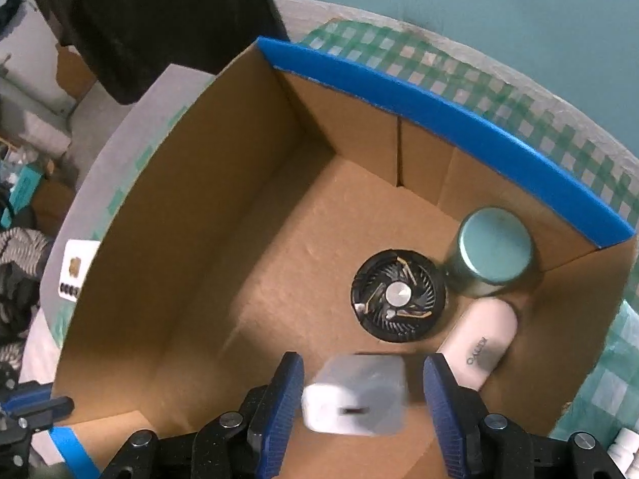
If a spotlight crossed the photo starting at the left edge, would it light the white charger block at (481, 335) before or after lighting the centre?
After
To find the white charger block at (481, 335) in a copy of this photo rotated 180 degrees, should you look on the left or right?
Left
